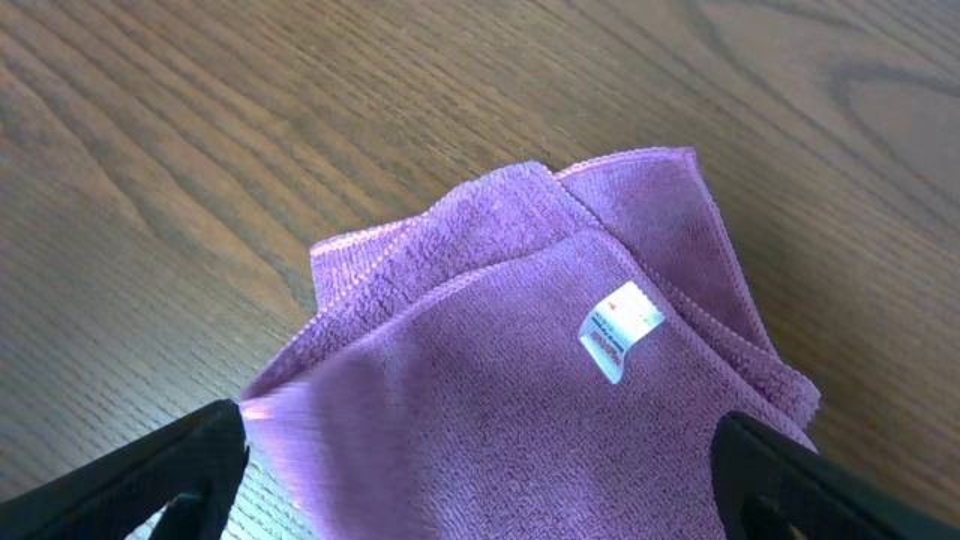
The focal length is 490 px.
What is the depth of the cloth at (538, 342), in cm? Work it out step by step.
Physical size ≈ 18.1 cm
Endpoints: (293, 341), (770, 343)
Apparent size = √((770 - 293)² + (343 - 341)²) = 477 px
Depth = focal length × physical size / apparent size = 490 × 18.1 / 477 = 18.6 cm
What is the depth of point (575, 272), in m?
0.19
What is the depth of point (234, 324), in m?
0.18
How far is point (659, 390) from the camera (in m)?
0.18
